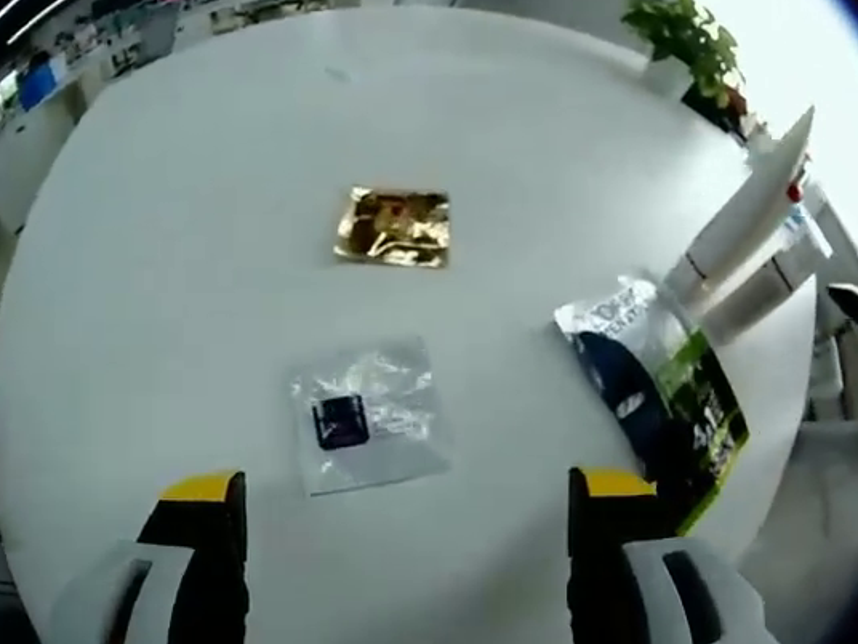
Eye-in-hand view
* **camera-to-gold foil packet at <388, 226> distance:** 19.3 centimeters
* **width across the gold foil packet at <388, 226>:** 6.5 centimeters
